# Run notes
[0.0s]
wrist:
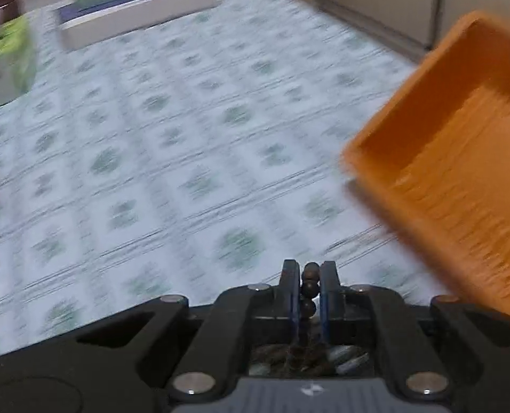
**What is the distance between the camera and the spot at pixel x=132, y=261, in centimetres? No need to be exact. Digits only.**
34

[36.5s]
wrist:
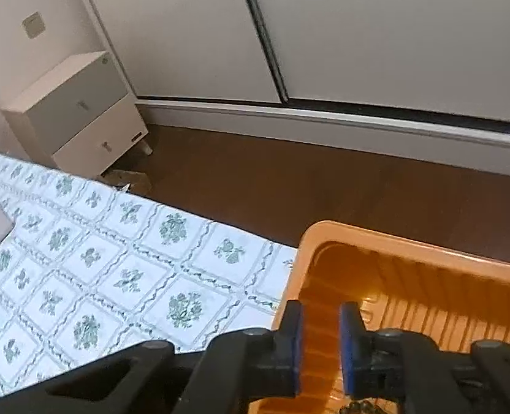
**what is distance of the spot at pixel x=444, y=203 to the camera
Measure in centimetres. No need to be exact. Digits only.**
115

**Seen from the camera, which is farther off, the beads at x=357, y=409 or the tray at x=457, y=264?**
beads

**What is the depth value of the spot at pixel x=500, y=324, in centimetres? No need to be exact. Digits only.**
26

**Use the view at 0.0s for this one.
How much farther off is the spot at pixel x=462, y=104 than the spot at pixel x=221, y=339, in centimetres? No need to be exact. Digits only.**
28

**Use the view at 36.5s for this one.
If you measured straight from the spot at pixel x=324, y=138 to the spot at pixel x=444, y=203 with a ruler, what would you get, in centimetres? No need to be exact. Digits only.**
49

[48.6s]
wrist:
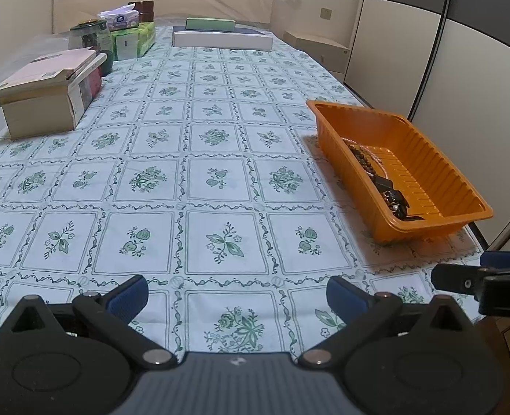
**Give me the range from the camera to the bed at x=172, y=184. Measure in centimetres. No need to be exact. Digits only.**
31

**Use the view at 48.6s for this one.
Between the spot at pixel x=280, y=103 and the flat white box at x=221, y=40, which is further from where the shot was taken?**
flat white box at x=221, y=40

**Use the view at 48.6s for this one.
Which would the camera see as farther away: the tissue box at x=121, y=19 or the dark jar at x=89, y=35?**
tissue box

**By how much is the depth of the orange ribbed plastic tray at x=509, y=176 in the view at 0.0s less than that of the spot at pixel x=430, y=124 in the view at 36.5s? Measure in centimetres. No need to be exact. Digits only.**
87

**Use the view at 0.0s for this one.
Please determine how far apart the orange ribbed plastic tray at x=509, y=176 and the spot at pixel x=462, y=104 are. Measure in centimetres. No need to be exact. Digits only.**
9

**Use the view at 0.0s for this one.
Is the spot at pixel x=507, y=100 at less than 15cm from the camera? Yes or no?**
No

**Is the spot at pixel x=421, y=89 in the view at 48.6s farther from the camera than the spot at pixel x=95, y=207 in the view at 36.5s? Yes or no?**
Yes

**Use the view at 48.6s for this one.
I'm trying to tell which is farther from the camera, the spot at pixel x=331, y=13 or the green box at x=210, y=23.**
spot at pixel x=331, y=13

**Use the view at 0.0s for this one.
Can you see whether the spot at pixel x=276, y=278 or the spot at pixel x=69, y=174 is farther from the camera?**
spot at pixel x=69, y=174

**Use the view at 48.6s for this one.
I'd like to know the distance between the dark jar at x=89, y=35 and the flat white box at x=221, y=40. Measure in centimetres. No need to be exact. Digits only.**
47

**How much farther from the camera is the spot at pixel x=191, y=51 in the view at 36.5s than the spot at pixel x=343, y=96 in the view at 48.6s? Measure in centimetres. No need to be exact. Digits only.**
95

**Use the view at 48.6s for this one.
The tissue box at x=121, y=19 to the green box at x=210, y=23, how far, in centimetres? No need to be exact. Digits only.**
35

